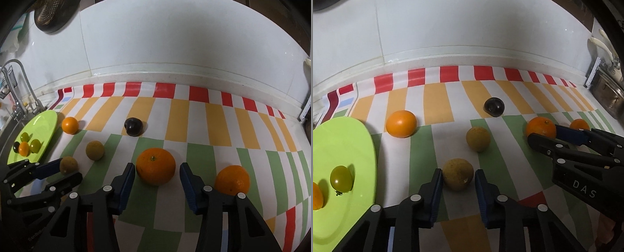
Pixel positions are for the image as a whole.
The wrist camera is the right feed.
Prompt: Camera-to-striped cloth @ [438, 103] range in inches?
Response: Approximately 7.9 inches.

Prompt: The round brownish-yellow fruit @ [458, 177] to the striped cloth @ [438, 103], how far in inches?
Response: Approximately 5.0 inches.

Prompt: Estimate the distance that separates the spot at pixel [524, 214] and the spot at pixel [376, 103]. Answer in inches.
Response: Approximately 9.9 inches.

Prompt: From the camera, how far is the round brownish-yellow fruit @ [458, 177] in inches?
Response: Approximately 4.1 inches.

Prompt: Tell me whether the spot at pixel [523, 153] is closer to the camera than the spot at pixel [560, 103].
Response: Yes.

